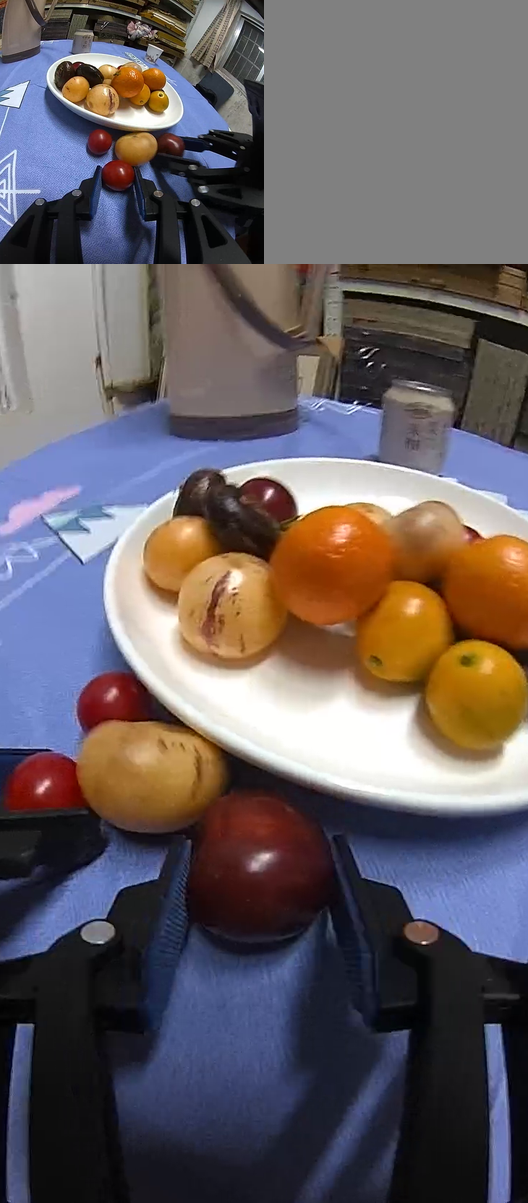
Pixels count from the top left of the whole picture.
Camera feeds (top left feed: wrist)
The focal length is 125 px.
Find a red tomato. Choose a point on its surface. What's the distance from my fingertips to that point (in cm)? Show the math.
Where the fingertips would meet: pixel (118, 170), depth ≈ 13.1 cm
Red tomato: pixel (118, 175), depth ≈ 10.4 cm
Forward = object depth − fingertip depth = 10.4 − 13.1 = -2.7 cm
Right of the fingertips ≈ 0.0 cm
Down from the fingertips ≈ -0.3 cm
Straight-line distance = √(forward² + right² + down²) = √((-2.7)² + 0.0² + (-0.3)²) = 2.7 cm
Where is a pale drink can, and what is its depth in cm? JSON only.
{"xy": [83, 41], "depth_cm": 28.9}
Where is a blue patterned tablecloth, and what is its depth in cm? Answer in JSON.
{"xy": [16, 142], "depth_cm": 11.4}
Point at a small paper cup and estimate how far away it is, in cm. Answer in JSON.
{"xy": [153, 54], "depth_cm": 43.6}
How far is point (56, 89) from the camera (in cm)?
15.7
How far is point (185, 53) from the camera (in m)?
1.29
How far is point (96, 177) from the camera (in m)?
0.10
